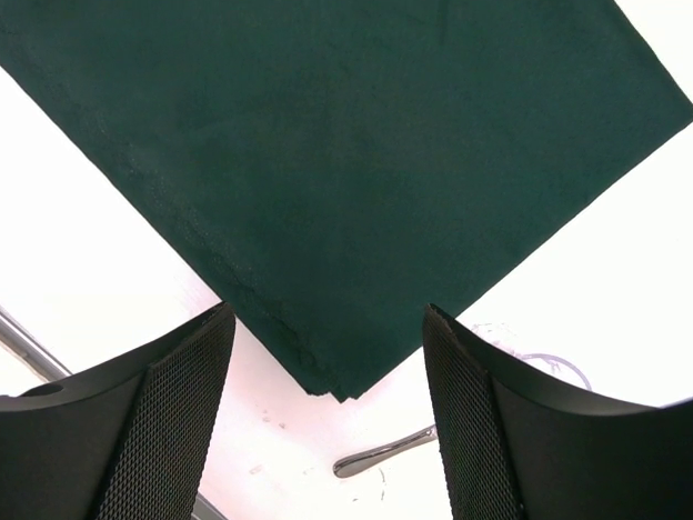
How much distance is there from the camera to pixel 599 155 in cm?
32.9

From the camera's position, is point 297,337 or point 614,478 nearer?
point 614,478

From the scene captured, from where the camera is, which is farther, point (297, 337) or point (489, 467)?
point (297, 337)

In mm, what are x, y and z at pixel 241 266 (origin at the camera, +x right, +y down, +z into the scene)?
(-83, 5, 342)

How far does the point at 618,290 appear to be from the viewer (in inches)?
14.02

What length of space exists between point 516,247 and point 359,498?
26.9cm

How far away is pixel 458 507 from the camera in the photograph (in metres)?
0.104

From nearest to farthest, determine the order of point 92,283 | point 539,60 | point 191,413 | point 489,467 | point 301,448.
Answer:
point 489,467, point 191,413, point 539,60, point 92,283, point 301,448

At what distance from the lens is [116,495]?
7.3cm

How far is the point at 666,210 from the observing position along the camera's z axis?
0.342m

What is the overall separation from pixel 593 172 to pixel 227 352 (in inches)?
12.31

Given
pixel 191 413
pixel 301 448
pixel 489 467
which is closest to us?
pixel 489 467

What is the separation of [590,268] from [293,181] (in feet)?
0.817

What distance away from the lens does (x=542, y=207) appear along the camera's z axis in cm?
33.7

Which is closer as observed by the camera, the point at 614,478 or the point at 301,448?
the point at 614,478

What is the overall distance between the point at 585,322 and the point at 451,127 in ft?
0.650

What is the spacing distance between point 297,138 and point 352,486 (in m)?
0.311

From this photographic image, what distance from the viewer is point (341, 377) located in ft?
1.157

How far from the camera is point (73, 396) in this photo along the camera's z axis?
71 millimetres

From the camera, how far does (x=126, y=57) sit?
319 millimetres

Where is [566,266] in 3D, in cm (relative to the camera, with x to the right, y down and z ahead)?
(17.9, 0.5, 35.2)

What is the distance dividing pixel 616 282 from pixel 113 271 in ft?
1.360

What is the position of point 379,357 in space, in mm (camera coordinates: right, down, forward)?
(27, 80, 355)
